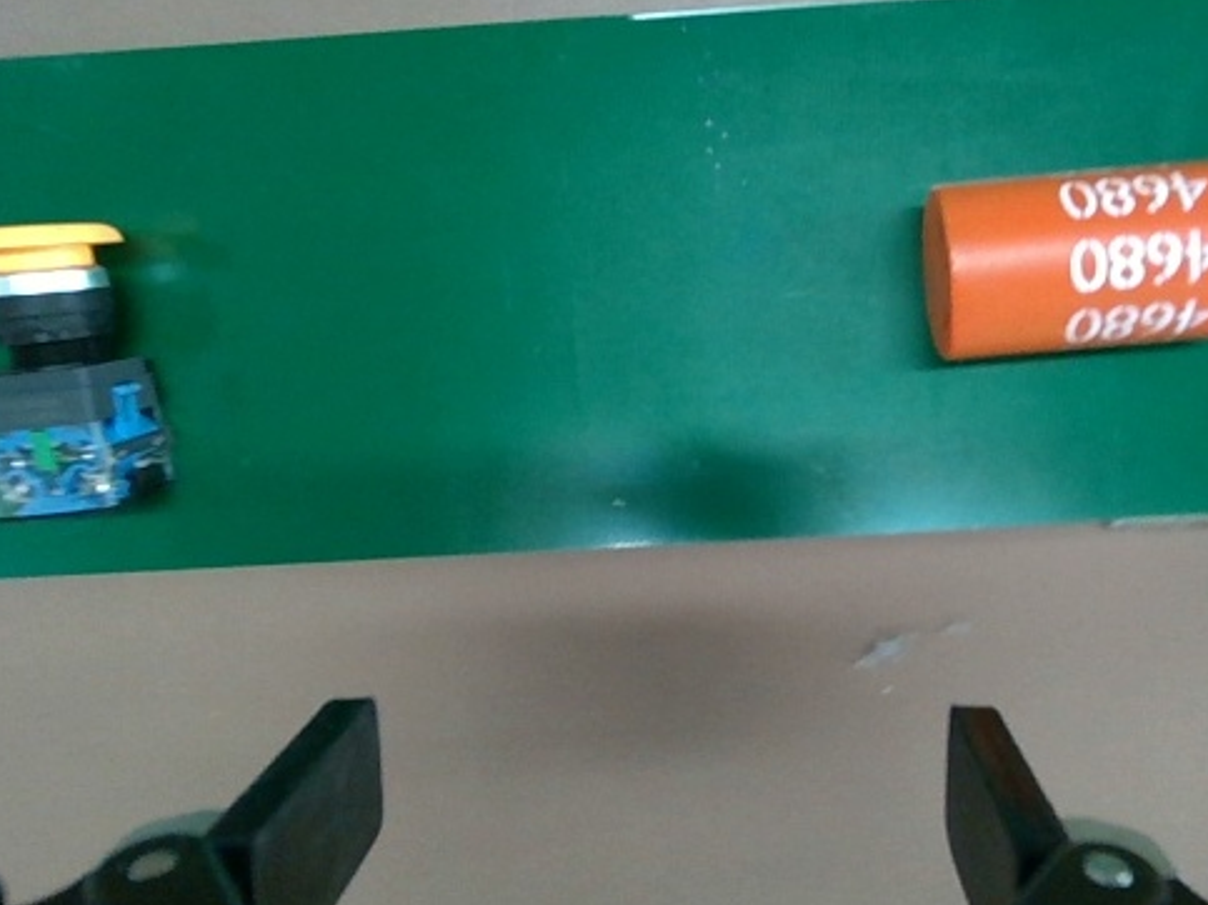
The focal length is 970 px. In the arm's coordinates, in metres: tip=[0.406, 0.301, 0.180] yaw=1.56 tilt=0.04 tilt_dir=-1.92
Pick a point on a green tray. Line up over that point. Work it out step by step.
Green tray: at (538, 286)
Going straight down, the gripper lands at: (710, 545)
Error right in the image: about -0.047 m
Error up in the image: about 0.075 m
Image right, in the arm's axes = (cos(yaw), sin(yaw)) = (cos(1.56), sin(1.56)) = (0.011, 1.000)
Image up, in the arm's axes = (-sin(yaw), cos(yaw)) = (-1.000, 0.011)
Move = error right * image right + error up * image up = -0.047 * (0.011, 1.000) + 0.075 * (-1.000, 0.011) = (-0.076, -0.046) m
New position = tip + move = (0.406, 0.301) + (-0.076, -0.046) = (0.330, 0.255) m
Distance to move = sqrt((-0.076)^2 + (-0.046)^2) = 0.089 m
Lined up to begin with (within 0.02 m)? 0.089 >= 0.02, so no
